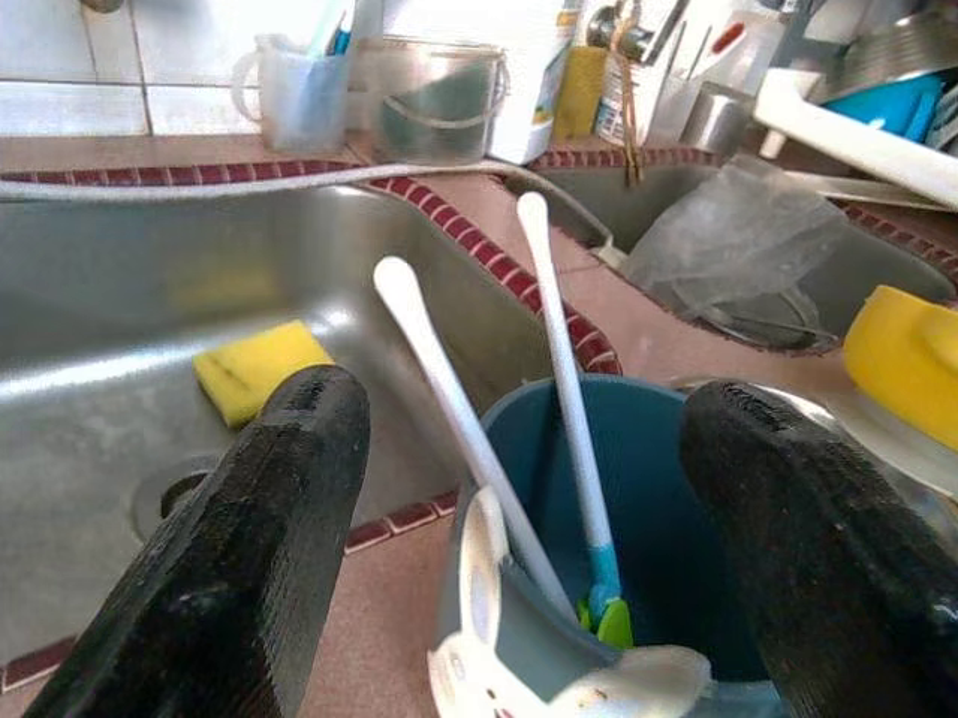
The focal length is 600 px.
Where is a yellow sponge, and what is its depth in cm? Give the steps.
Position in the image: (265, 370)
Edge pixels: (209, 398), (310, 328)
Size in pixels = √((310 − 209)² + (398 − 328)²) = 123 px
True size ≈ 10.0 cm
Depth = focal length × true size ÷ size in pixels = 600 × 10.0 ÷ 123 = 48.8 cm
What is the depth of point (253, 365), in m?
0.475
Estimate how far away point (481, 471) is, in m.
0.124
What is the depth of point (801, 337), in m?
0.645
